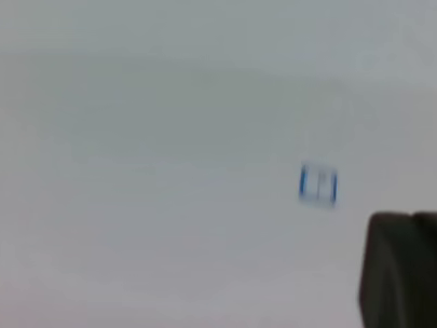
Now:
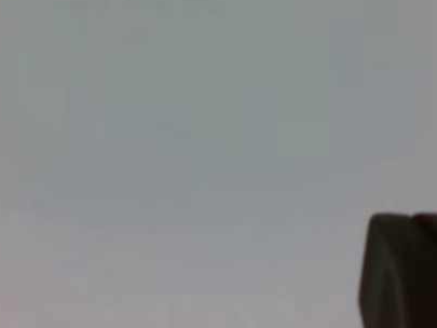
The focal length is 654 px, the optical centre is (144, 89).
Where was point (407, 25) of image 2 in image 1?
out of view
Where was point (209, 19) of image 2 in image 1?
out of view
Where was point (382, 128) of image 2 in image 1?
out of view
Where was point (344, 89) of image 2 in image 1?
out of view
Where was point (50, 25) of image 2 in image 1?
out of view
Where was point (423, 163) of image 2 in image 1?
out of view
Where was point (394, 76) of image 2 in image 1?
out of view
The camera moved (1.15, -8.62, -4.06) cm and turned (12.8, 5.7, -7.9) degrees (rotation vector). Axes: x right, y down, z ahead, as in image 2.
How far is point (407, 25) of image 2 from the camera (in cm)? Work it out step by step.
In image 1: out of view, so can't triangulate
Depth ≈ 44.7 cm
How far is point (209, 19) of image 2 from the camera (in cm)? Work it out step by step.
In image 1: out of view, so can't triangulate
Depth ≈ 45.5 cm
